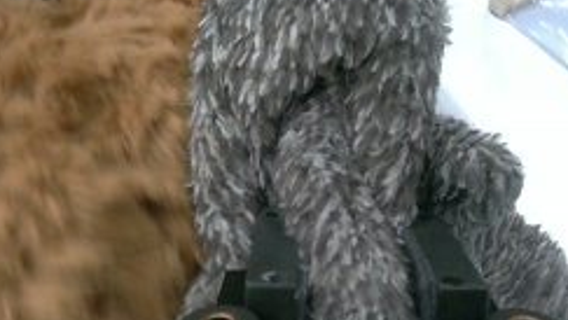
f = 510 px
Query: Depth to the spot at pixel (428, 66), please. [centimetres]
Result: 9.5 cm
Query: Depth to the spot at pixel (197, 124), please. [centimetres]
Result: 10.2 cm
Query: Depth to the spot at pixel (403, 318), please. [centimetres]
Result: 7.4 cm
Query: Depth to the spot at pixel (260, 244), please. [centimetres]
Result: 8.4 cm
Query: Depth to the spot at pixel (209, 190), please. [centimetres]
Result: 9.8 cm
